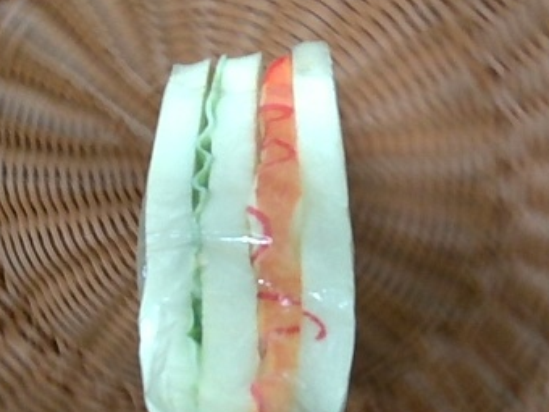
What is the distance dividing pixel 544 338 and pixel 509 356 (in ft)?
0.053

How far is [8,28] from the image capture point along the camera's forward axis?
25.4 cm

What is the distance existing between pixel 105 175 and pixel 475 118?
147 mm

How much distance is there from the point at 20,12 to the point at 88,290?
0.115 m

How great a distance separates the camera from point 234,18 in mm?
240

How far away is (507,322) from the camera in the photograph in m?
0.222

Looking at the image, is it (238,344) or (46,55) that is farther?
(46,55)

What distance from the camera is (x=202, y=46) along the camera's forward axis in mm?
244

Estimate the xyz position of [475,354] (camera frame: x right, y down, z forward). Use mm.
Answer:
(75, 56, 229)

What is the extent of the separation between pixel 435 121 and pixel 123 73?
12.2 cm

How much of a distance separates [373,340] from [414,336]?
0.054 ft

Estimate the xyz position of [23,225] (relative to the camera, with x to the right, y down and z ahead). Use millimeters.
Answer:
(-107, 8, 269)

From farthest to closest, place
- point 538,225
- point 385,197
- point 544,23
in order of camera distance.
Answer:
1. point 385,197
2. point 538,225
3. point 544,23

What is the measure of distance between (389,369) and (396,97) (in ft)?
0.354

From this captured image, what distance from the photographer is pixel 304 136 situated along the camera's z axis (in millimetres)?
153

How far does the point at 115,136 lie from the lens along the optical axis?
25.5 centimetres

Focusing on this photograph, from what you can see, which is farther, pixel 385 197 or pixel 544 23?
pixel 385 197

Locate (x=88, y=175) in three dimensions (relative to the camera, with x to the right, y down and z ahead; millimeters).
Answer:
(-76, -12, 259)

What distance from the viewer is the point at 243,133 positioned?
154 millimetres

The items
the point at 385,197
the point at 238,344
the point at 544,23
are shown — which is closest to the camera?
the point at 238,344

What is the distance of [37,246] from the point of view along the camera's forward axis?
0.268m

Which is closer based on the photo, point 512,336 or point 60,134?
point 512,336

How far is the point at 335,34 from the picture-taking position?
0.768 feet
